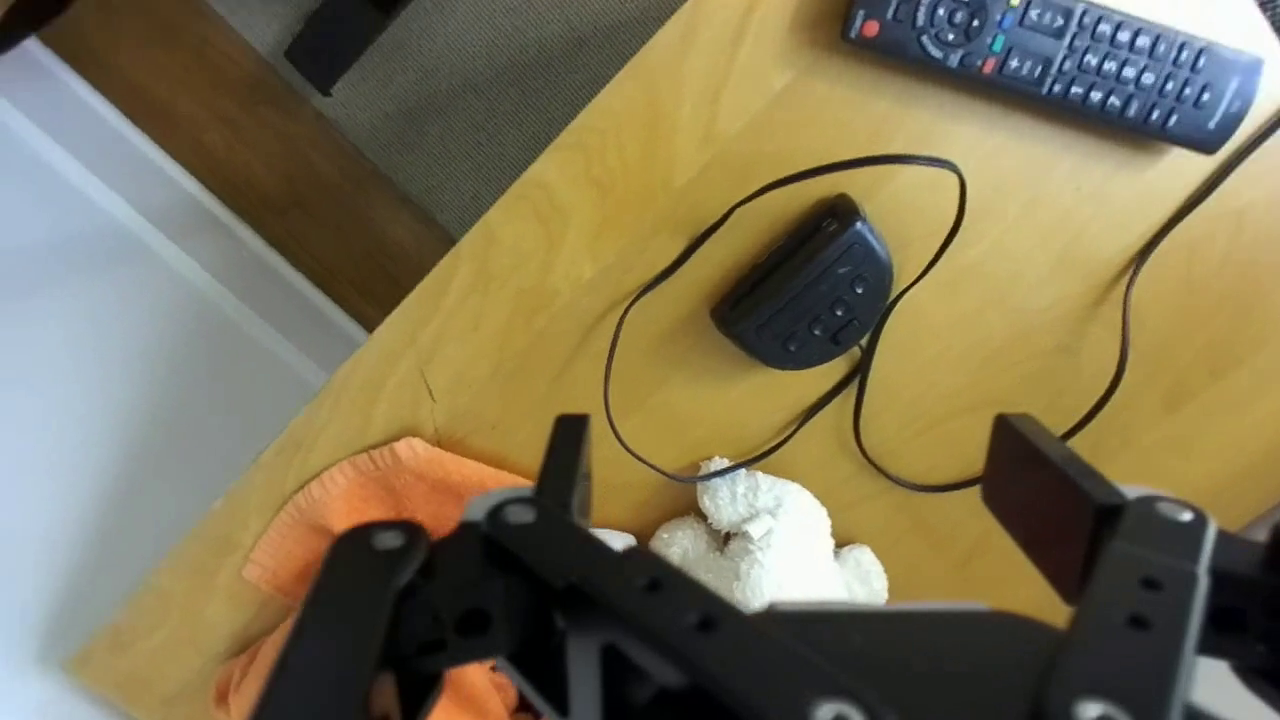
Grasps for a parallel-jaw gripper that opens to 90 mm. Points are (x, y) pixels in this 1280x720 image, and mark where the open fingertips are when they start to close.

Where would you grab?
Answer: [[791, 208], [888, 314]]

